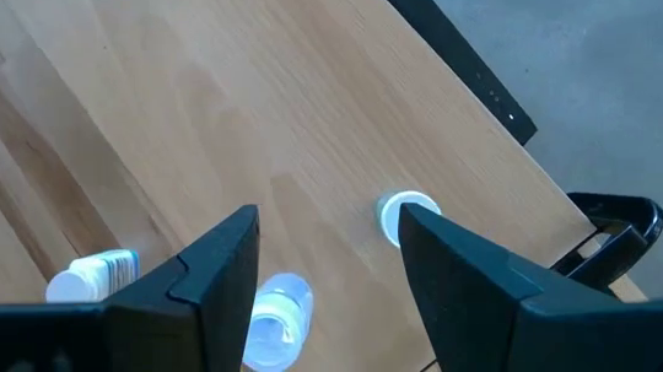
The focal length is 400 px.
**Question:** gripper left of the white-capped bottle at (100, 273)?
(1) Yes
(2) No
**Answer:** (2)

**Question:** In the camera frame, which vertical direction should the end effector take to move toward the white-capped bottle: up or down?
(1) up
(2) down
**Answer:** (2)

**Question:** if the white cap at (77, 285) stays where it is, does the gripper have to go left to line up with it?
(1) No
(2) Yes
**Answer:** (2)

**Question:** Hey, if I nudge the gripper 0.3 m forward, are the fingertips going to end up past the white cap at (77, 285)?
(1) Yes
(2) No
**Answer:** (1)

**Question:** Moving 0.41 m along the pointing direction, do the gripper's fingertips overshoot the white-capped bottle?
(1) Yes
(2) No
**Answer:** (1)

